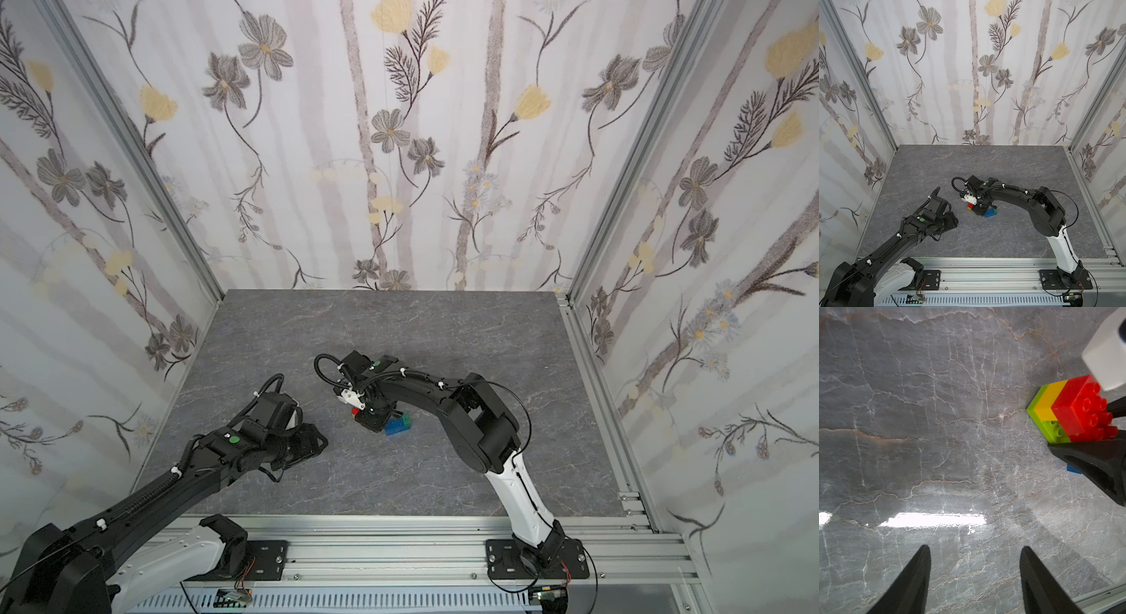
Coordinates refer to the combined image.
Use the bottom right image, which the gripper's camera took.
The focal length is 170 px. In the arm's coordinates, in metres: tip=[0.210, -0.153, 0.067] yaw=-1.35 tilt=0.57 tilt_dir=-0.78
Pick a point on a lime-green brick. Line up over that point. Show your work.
Lime-green brick: at (1052, 429)
Going straight down, the gripper lands at: (939, 511)
Gap right in the image ≈ 0.117 m
Gap up in the image ≈ 0.063 m
Image right, in the arm's axes = (cos(yaw), sin(yaw)) = (cos(-1.35), sin(-1.35)) = (0.219, -0.976)
Image up, in the arm's axes = (-sin(yaw), cos(yaw)) = (0.976, 0.219)
Move = gap right × image right + gap up × image up = 0.117 × (0.219, -0.976) + 0.063 × (0.976, 0.219) = (0.087, -0.100) m
New position = tip + move = (0.210, -0.153) + (0.087, -0.100) = (0.297, -0.253) m
Distance to move = √(0.087² + (-0.100)²) = 0.133 m
Lined up to begin with (within 0.02 m)? 0.133 ≥ 0.02, so no
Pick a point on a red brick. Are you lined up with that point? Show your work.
Red brick: at (1076, 408)
Going straight down, the gripper lands at: (939, 511)
Gap right in the image ≈ 0.105 m
Gap up in the image ≈ 0.080 m
Image right, in the arm's axes = (cos(yaw), sin(yaw)) = (cos(-1.35), sin(-1.35)) = (0.219, -0.976)
Image up, in the arm's axes = (-sin(yaw), cos(yaw)) = (0.976, 0.219)
Move = gap right × image right + gap up × image up = 0.105 × (0.219, -0.976) + 0.080 × (0.976, 0.219) = (0.101, -0.085) m
New position = tip + move = (0.210, -0.153) + (0.101, -0.085) = (0.311, -0.238) m
Distance to move = √(0.101² + (-0.085)²) = 0.132 m
Lined up (within 0.02 m)? 0.132 ≥ 0.02, so no
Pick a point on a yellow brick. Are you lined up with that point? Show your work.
Yellow brick: at (1049, 399)
Going straight down, the gripper lands at: (939, 511)
Gap right in the image ≈ 0.098 m
Gap up in the image ≈ 0.089 m
Image right, in the arm's axes = (cos(yaw), sin(yaw)) = (cos(-1.35), sin(-1.35)) = (0.219, -0.976)
Image up, in the arm's axes = (-sin(yaw), cos(yaw)) = (0.976, 0.219)
Move = gap right × image right + gap up × image up = 0.098 × (0.219, -0.976) + 0.089 × (0.976, 0.219) = (0.108, -0.076) m
New position = tip + move = (0.210, -0.153) + (0.108, -0.076) = (0.318, -0.229) m
Distance to move = √(0.108² + (-0.076)²) = 0.132 m
Lined up (within 0.02 m)? 0.132 ≥ 0.02, so no
